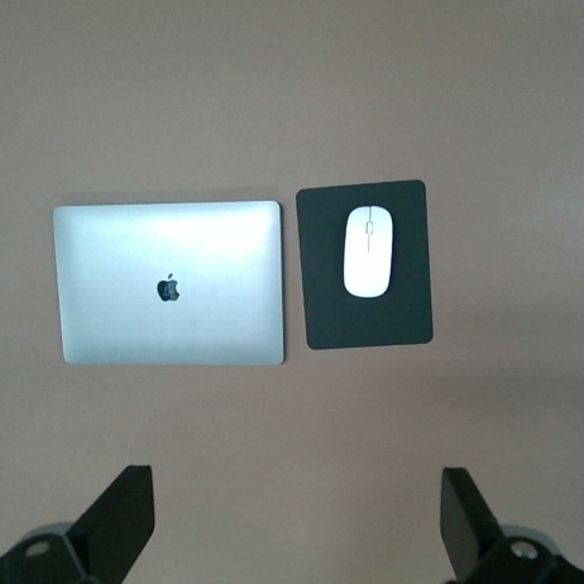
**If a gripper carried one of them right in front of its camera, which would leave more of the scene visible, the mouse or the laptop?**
the mouse

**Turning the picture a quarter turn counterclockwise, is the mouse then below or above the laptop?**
above

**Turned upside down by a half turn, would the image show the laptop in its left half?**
no

